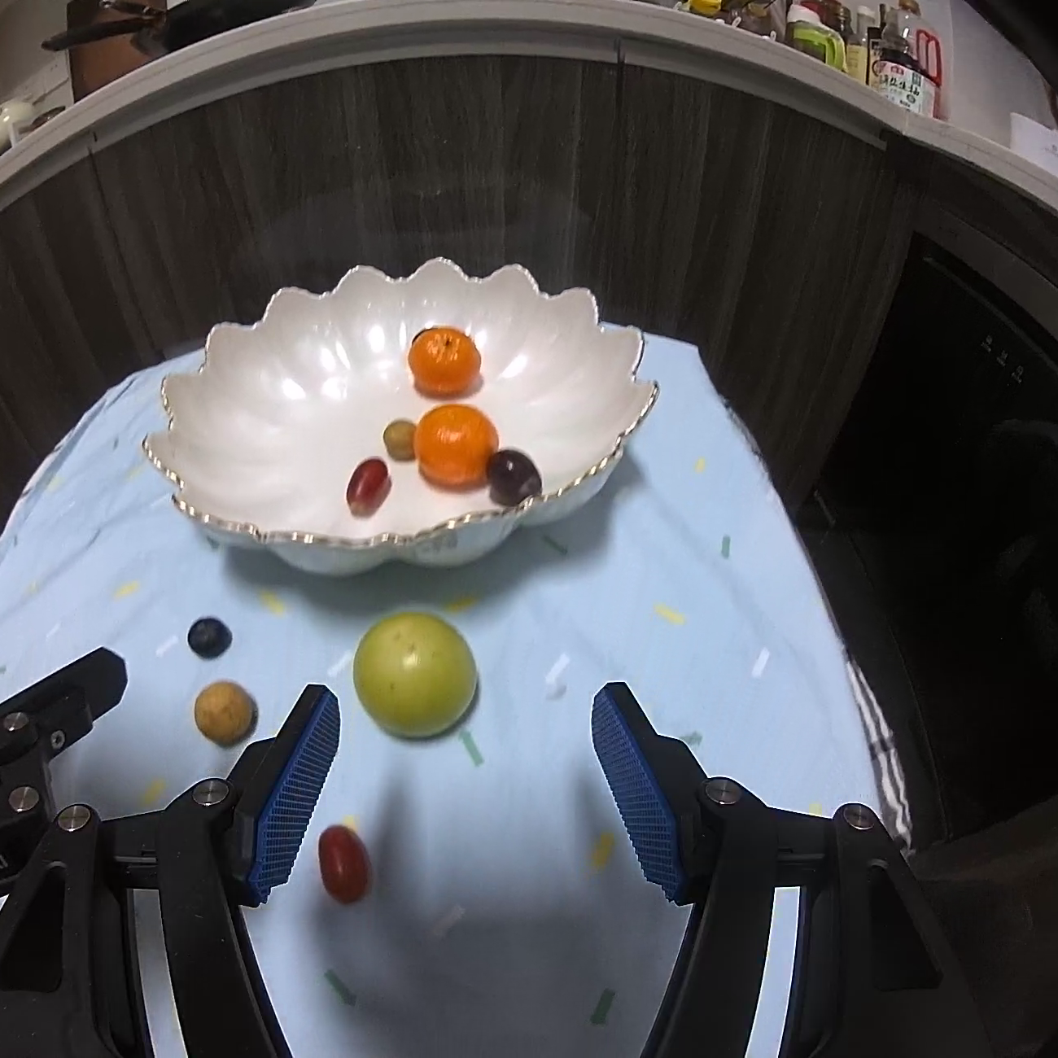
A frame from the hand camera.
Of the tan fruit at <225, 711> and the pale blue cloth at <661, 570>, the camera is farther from the pale blue cloth.
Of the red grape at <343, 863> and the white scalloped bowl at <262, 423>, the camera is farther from the white scalloped bowl.
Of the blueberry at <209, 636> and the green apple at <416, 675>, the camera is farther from the blueberry.
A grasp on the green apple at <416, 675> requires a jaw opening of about 4.7 centimetres.
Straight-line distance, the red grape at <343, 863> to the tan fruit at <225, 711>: 7.9 centimetres.
